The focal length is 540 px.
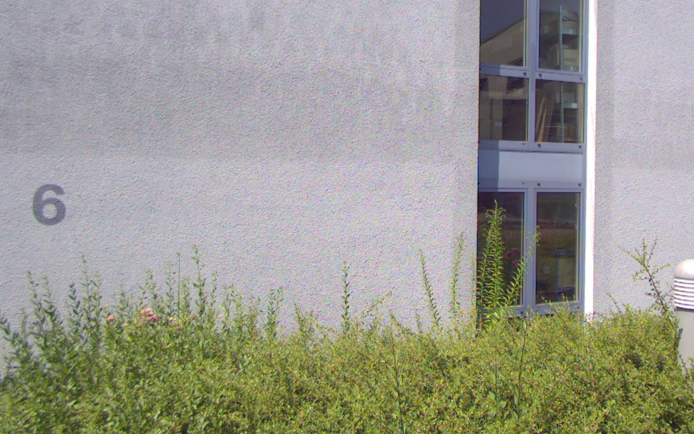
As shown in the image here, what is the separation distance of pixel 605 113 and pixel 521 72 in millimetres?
1402

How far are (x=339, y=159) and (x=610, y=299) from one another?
4.57m

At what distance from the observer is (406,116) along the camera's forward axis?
6.63 metres

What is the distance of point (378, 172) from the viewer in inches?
259

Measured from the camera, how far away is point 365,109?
6.47m

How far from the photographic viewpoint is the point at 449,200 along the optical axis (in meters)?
6.89

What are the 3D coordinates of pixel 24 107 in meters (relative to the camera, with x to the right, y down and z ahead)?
(-3.18, -1.05, 5.47)

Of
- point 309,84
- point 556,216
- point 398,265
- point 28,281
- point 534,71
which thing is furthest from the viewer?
point 556,216

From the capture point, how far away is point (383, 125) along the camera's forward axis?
258 inches

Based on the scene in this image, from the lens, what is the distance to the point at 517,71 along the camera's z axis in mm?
7250

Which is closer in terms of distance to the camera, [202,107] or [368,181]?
[202,107]

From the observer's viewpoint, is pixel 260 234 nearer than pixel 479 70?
Yes

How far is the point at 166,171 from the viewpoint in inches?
232

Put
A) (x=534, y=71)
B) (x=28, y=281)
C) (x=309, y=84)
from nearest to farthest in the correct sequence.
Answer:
1. (x=28, y=281)
2. (x=309, y=84)
3. (x=534, y=71)

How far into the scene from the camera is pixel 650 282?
7914mm

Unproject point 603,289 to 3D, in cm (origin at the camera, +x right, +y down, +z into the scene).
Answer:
(374, 102, 768)

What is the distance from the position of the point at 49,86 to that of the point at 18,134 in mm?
536

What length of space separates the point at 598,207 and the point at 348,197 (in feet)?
12.4

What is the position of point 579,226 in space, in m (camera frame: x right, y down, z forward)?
(3.40, 0.14, 7.70)

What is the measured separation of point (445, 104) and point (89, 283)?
178 inches

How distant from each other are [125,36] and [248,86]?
131cm

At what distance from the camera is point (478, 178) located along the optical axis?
23.5 ft

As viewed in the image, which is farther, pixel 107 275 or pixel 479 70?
pixel 479 70
